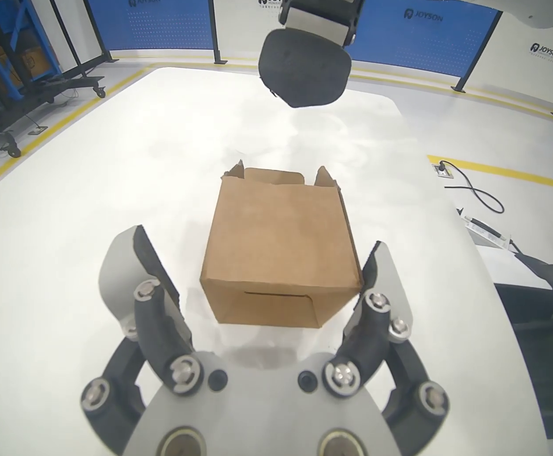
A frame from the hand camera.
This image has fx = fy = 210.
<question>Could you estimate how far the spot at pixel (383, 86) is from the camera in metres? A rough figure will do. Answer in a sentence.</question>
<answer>The depth is 2.4 m.</answer>
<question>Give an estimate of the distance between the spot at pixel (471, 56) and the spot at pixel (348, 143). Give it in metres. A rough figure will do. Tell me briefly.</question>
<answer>Roughly 3.4 m.</answer>
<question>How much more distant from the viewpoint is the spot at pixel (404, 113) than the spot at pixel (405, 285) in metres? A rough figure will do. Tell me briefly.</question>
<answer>Estimated 1.7 m.</answer>
